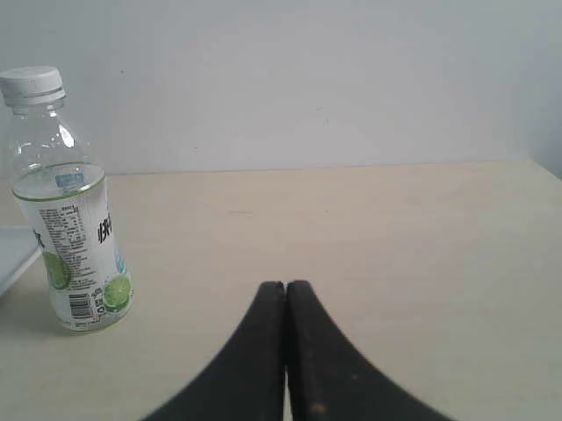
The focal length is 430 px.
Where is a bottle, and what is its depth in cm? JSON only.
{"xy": [71, 220], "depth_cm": 33.2}
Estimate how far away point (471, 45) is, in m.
0.599
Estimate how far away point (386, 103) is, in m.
0.639
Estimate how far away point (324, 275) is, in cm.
43.0
